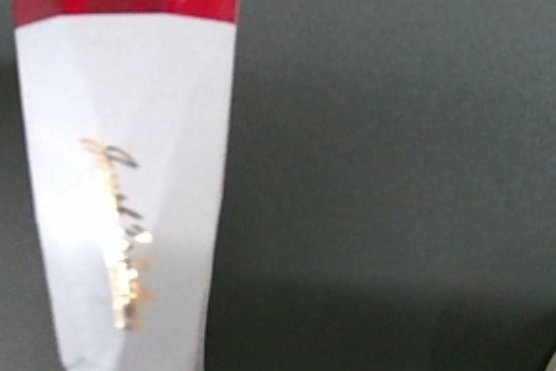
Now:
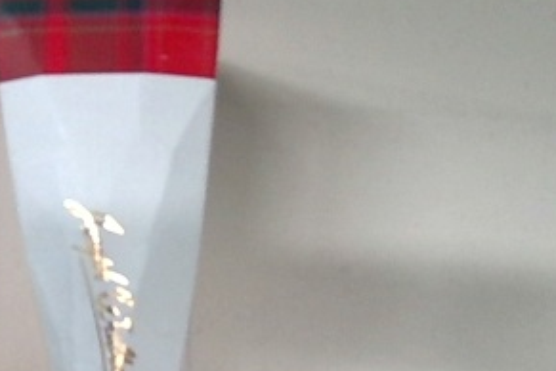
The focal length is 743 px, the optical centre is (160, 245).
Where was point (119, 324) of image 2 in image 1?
moved
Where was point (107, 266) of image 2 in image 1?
moved
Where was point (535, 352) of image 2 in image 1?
out of view
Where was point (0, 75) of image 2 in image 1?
moved
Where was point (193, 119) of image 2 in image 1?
moved
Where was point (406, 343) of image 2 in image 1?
out of view
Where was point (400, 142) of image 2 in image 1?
out of view
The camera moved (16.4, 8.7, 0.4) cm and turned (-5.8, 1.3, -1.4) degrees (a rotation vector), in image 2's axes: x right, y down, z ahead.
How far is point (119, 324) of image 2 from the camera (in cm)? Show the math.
Match in image 1: it moved, so can't triangulate
Depth by eye ≈ 12.4 cm
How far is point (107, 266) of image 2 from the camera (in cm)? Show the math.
Match in image 1: it moved, so can't triangulate
Depth by eye ≈ 12.4 cm
